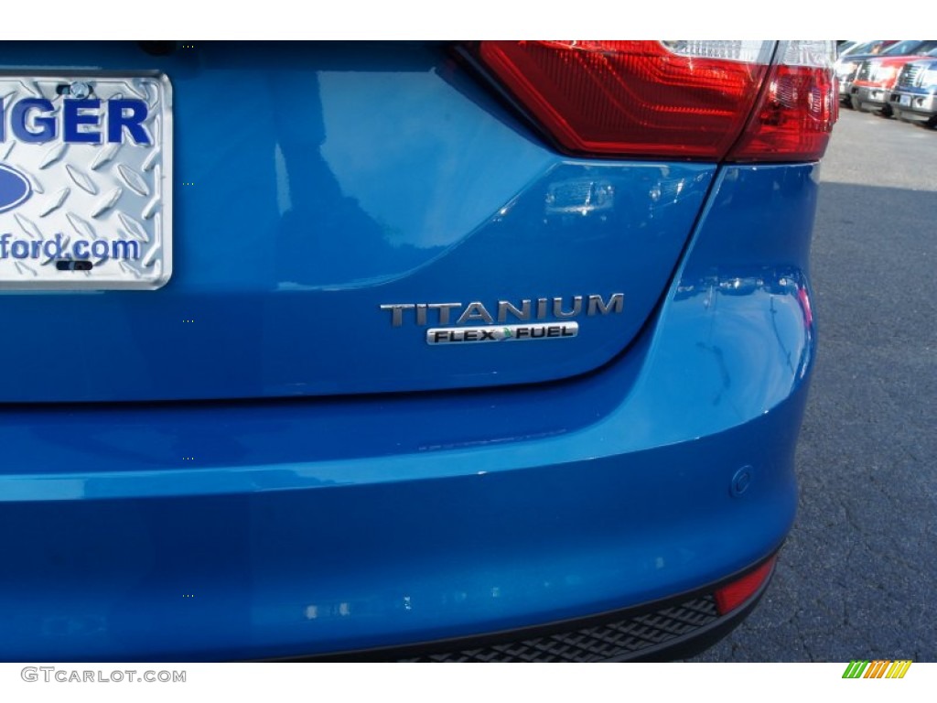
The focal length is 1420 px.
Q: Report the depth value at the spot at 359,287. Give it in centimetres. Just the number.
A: 101.0
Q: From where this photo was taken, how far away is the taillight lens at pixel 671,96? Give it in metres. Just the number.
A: 1.031
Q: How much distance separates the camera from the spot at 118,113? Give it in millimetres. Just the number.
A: 945
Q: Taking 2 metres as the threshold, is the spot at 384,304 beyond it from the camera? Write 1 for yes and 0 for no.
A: 0
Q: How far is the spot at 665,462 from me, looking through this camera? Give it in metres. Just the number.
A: 1.063
